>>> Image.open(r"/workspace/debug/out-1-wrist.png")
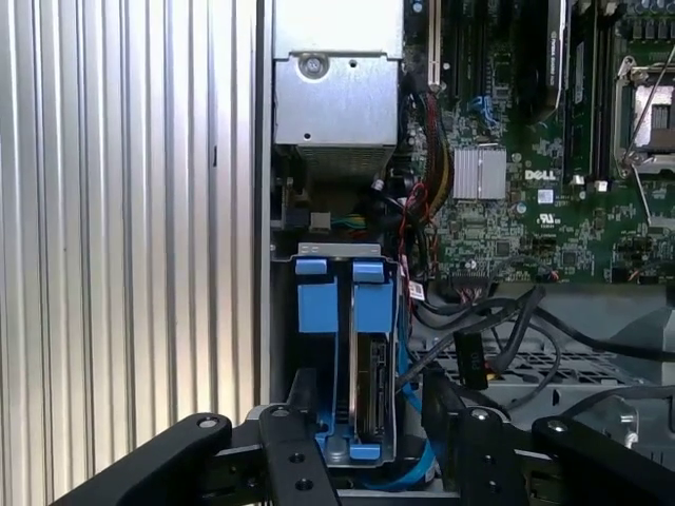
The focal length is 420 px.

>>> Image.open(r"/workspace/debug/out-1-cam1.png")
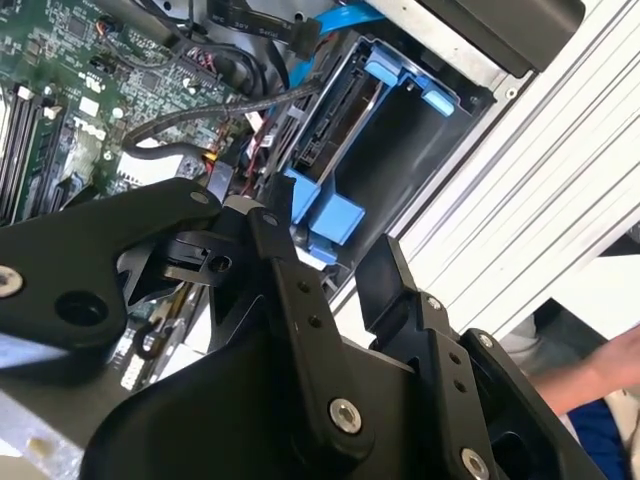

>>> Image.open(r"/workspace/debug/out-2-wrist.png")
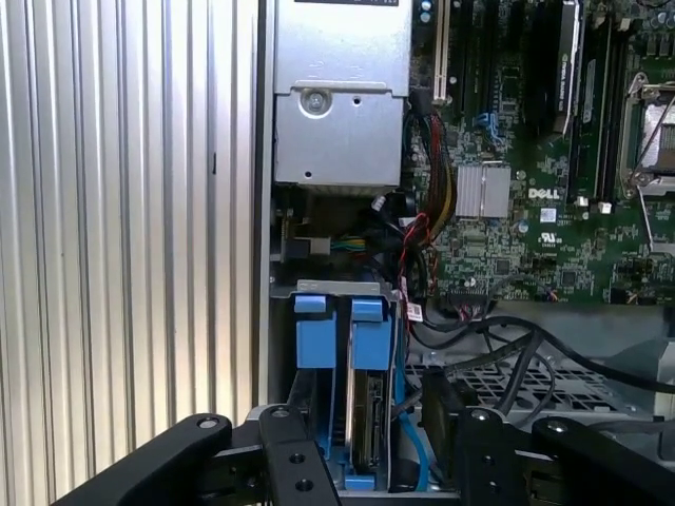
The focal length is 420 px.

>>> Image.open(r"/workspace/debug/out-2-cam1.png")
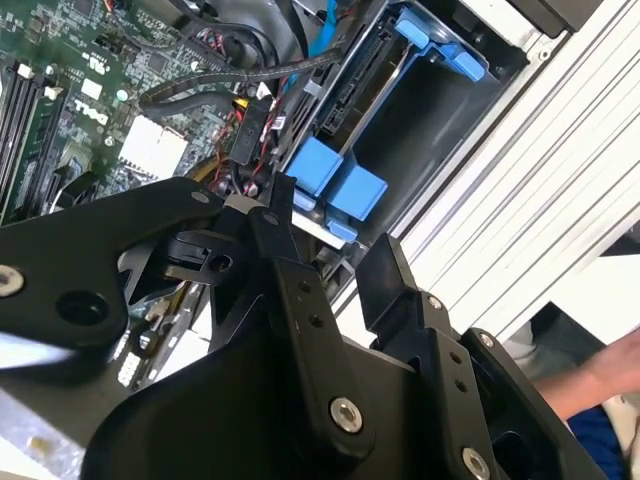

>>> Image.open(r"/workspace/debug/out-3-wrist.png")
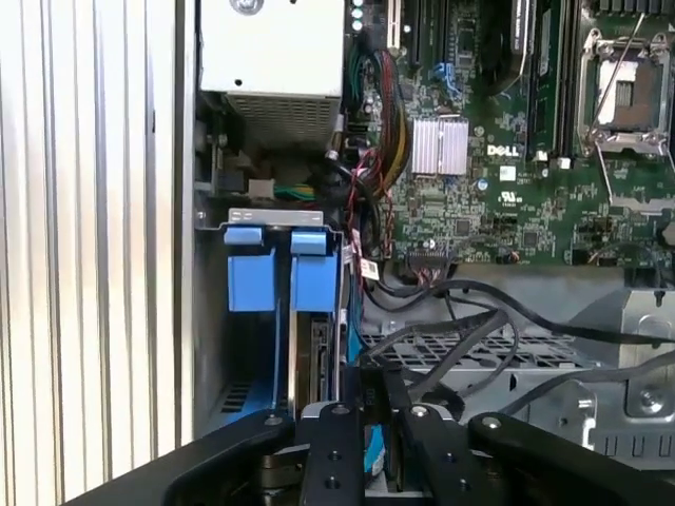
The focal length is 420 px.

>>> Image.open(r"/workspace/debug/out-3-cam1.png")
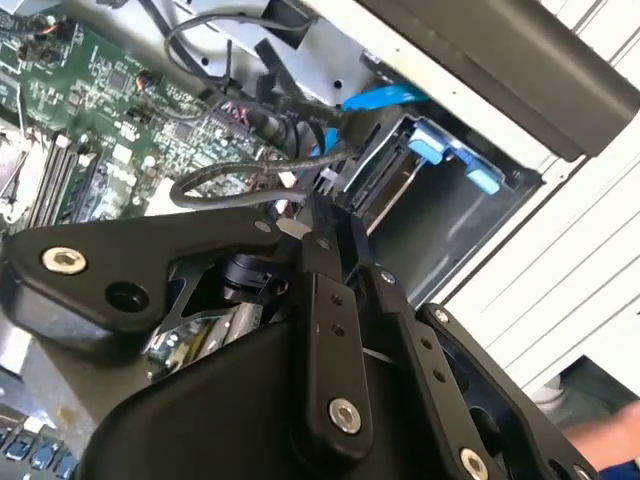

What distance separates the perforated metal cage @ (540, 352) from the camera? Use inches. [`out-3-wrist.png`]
around 11.9 inches
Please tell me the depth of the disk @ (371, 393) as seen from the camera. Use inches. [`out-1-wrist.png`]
around 9.2 inches
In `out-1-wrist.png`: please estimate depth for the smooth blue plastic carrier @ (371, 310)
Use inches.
around 8.8 inches
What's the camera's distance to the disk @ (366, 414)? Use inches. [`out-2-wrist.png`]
around 9.2 inches
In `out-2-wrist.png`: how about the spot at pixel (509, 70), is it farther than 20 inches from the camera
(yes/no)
no
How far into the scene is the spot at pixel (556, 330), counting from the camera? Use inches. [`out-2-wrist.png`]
around 14.7 inches
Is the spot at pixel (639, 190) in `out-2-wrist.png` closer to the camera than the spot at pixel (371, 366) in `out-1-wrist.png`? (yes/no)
no
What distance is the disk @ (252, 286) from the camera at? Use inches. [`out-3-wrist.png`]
around 7.8 inches
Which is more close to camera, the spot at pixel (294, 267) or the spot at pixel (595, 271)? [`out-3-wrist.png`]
the spot at pixel (294, 267)
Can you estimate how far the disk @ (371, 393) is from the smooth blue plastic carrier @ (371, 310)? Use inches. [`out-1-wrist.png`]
around 1.9 inches
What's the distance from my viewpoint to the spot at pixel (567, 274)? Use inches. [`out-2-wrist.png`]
around 14.0 inches
